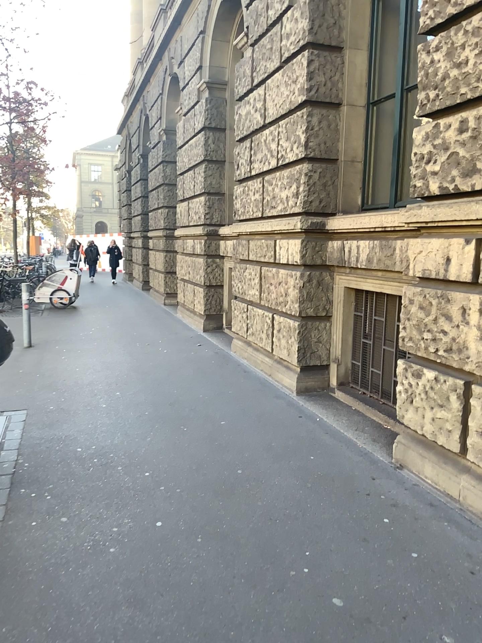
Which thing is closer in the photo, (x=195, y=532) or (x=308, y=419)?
(x=195, y=532)

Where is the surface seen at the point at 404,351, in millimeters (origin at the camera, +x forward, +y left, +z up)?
(3662, -1131, -256)

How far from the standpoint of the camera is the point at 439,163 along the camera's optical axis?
126 inches

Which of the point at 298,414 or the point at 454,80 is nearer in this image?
the point at 454,80

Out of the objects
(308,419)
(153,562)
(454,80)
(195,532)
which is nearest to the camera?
(153,562)

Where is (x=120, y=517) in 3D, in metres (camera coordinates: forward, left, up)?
(2.91, 0.65, -1.11)

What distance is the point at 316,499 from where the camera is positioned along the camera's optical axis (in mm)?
3162

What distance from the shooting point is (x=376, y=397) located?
4.84 m

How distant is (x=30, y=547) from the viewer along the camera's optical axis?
263 cm

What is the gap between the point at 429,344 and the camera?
3.37m

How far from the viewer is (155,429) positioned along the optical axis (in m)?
4.30

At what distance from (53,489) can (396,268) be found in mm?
2809

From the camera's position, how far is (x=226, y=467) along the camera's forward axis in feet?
11.8

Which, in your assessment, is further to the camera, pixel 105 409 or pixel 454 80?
pixel 105 409

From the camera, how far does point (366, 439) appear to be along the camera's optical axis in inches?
165

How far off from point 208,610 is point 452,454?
1782 millimetres

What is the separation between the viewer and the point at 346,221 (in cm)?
479

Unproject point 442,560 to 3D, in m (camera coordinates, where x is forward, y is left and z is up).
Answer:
(2.57, -0.98, -1.19)

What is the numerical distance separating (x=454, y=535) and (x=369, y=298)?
2.42 m

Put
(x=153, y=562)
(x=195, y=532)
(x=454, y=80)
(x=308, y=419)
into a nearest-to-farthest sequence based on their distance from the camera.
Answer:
(x=153, y=562) → (x=195, y=532) → (x=454, y=80) → (x=308, y=419)

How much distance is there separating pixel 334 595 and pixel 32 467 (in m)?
2.20

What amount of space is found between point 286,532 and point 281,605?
0.57 metres

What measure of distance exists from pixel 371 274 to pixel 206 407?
192 cm
